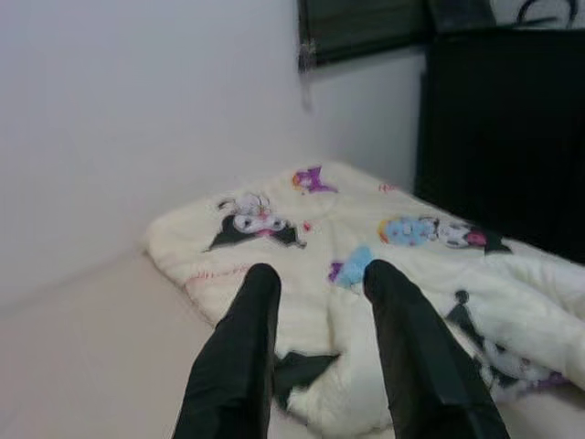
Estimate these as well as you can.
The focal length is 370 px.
point (531, 395) depth (from camera) - 19.9 inches
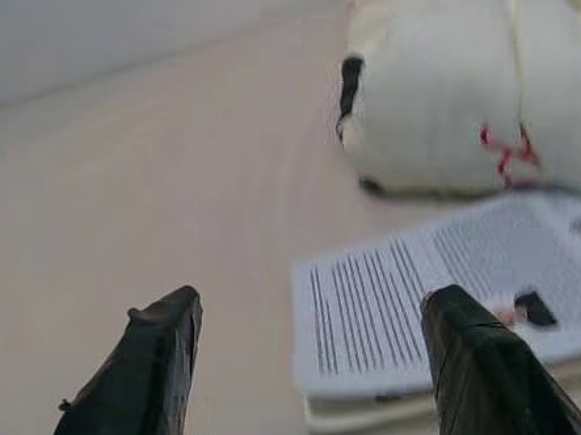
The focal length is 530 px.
point (527, 350) depth (from camera) - 3.1 inches
